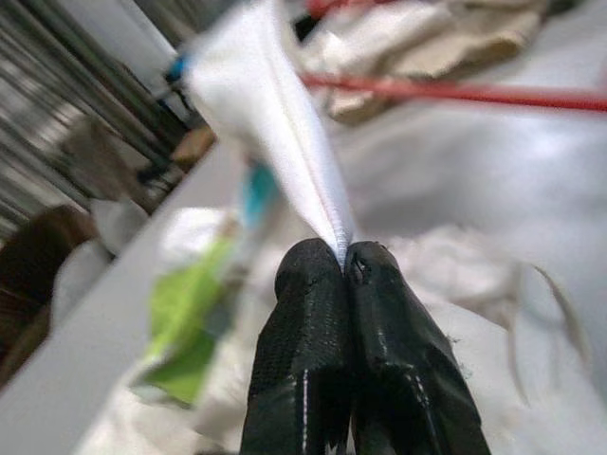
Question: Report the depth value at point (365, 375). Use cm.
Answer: 6.0

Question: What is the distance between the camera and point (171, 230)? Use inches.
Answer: 10.3

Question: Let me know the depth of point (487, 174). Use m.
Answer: 0.285

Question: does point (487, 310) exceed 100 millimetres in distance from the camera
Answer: Yes.

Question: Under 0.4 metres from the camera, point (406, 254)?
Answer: Yes.

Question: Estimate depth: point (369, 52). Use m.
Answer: 0.447

